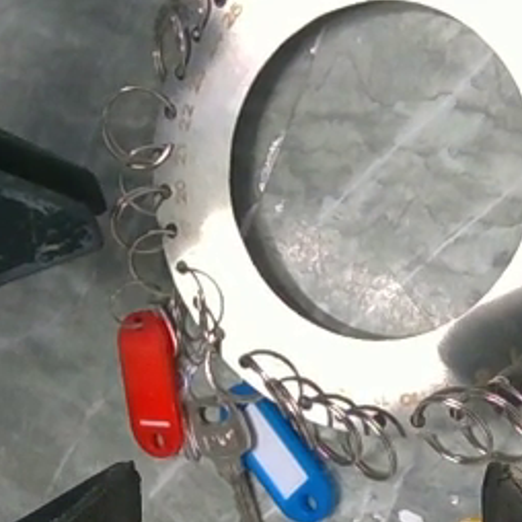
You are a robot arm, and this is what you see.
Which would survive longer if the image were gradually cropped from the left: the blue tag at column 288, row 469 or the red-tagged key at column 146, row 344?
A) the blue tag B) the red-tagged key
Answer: A
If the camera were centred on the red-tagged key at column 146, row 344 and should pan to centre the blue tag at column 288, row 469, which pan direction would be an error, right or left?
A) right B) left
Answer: B
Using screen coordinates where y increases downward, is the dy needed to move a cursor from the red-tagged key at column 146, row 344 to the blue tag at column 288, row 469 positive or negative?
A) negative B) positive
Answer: B
